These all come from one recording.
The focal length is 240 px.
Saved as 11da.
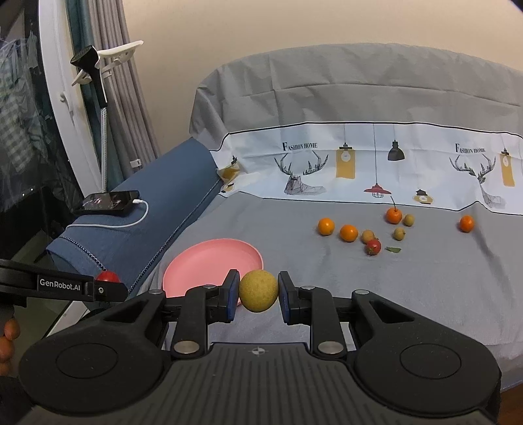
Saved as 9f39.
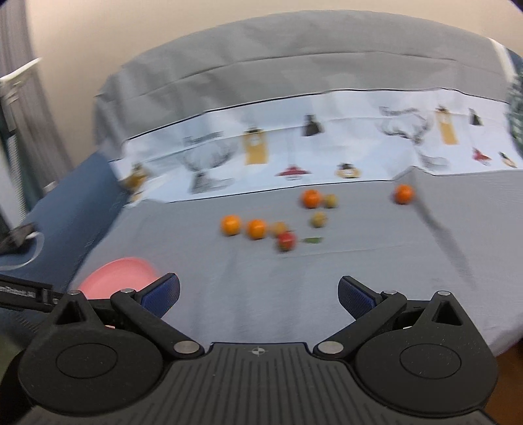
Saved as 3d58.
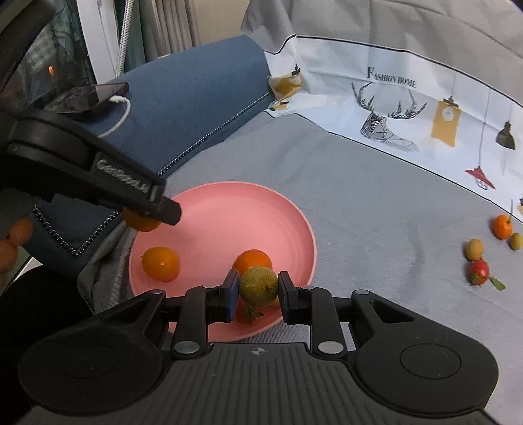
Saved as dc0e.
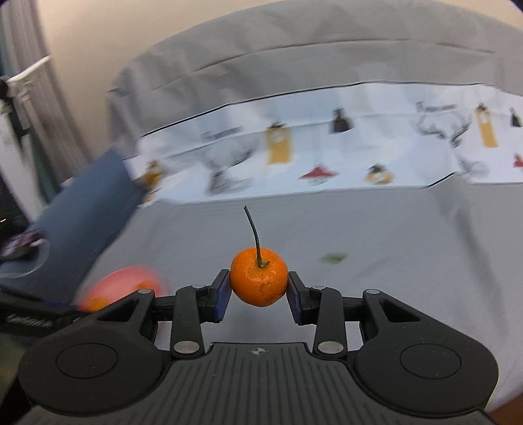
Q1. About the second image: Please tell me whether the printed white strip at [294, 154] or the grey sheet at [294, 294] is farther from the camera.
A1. the printed white strip

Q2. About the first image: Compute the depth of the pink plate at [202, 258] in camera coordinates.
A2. 51.9 centimeters

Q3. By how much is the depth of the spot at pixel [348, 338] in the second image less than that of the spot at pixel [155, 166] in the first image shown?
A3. 58.1 centimeters

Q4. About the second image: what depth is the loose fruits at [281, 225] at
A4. 44.5 centimeters

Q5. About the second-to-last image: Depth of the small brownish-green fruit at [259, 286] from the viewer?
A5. 12.6 centimeters

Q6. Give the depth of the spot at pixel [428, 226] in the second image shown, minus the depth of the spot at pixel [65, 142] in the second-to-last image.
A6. 31.0 centimeters

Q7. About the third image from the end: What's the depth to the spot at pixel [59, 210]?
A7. 42.6 centimeters

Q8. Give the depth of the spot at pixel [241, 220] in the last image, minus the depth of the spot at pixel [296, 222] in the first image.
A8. -10.7 centimeters

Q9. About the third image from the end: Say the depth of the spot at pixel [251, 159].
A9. 68.7 centimeters

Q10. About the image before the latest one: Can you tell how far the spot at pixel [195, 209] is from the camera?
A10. 30.4 centimeters

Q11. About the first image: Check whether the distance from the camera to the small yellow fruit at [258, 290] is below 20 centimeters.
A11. yes

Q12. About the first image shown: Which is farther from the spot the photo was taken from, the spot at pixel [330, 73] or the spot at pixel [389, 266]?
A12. the spot at pixel [330, 73]

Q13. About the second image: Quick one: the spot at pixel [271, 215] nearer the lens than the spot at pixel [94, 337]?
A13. no

